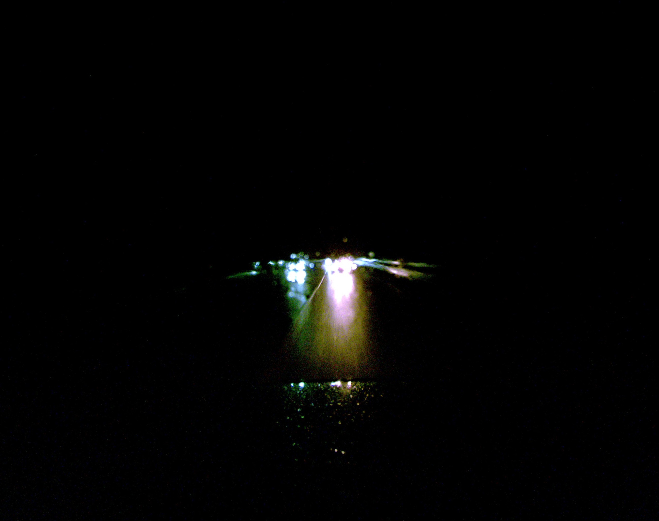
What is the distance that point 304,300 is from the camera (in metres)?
9.79

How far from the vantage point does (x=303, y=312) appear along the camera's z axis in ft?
24.7

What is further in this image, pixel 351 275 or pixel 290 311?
pixel 351 275

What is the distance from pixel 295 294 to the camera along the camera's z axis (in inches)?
461

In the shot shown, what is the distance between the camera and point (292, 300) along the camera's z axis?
9990 mm

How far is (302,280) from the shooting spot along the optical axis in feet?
62.3

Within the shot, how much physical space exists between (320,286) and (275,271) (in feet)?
87.9

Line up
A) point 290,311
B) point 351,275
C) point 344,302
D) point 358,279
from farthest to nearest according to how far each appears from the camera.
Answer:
point 351,275 > point 358,279 > point 344,302 > point 290,311

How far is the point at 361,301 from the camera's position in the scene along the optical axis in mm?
9260

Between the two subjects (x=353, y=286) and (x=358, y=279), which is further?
(x=358, y=279)

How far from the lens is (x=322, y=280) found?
1739 centimetres

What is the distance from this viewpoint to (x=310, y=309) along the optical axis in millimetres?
7876

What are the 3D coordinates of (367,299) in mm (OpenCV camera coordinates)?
(1486, 1504, 9500)

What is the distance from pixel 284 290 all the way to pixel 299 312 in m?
6.13

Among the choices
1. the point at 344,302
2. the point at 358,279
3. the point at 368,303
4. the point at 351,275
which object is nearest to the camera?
the point at 368,303

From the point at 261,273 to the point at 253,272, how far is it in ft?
10.9

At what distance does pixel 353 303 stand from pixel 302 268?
29.5 metres

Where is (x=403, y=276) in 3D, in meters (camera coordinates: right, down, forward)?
(4.12, 0.77, 13.06)

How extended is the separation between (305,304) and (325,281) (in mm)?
8090

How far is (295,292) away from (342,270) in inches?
620

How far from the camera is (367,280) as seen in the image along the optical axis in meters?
16.7

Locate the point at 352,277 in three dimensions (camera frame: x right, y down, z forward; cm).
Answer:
(189, 125, 2037)
